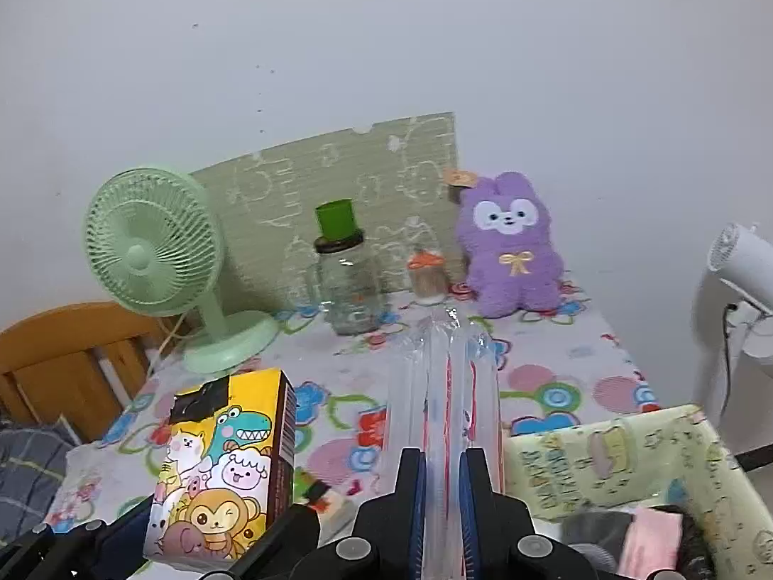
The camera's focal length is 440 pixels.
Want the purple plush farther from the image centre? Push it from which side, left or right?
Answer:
Left.
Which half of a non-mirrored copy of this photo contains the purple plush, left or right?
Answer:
Right.
